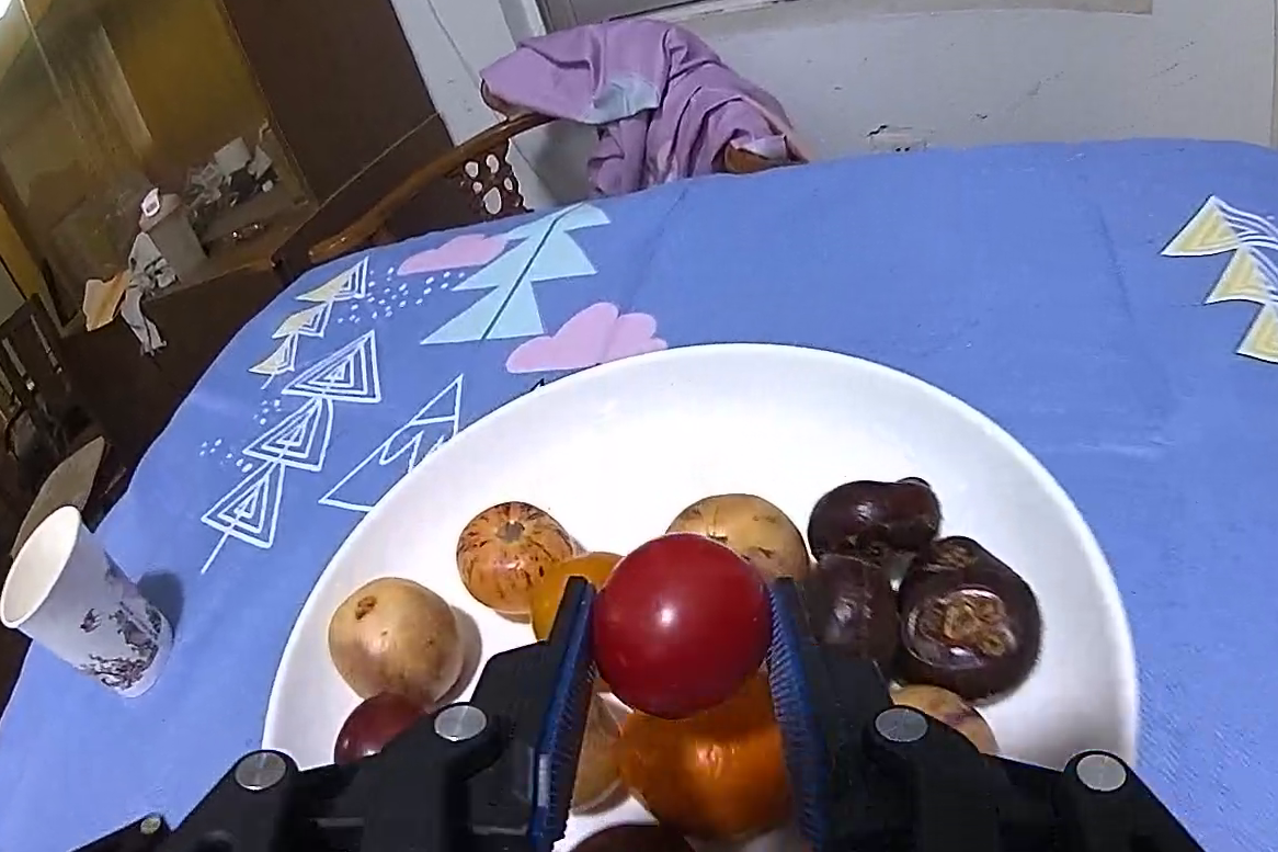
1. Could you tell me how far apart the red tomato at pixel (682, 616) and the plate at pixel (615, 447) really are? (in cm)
15.1cm
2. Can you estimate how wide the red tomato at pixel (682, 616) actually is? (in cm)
3.1cm
